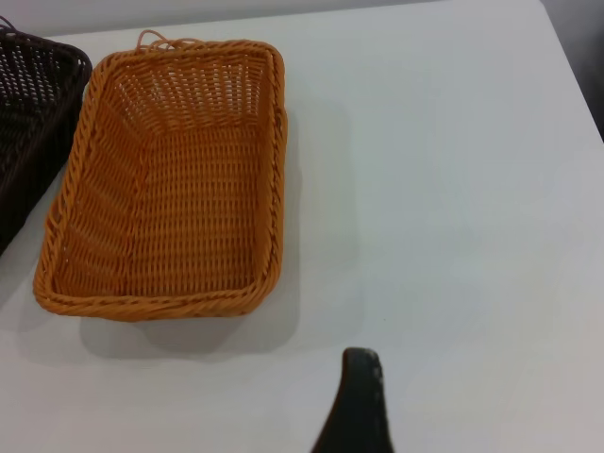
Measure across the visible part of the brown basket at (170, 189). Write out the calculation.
True size ≈ 20.2 cm
Opposite edges: (67, 169), (283, 190)
Size in pixels = √((283 - 67)² + (190 - 169)²) = 217 px
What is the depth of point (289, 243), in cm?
55.8
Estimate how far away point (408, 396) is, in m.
0.47
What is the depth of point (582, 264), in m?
0.52
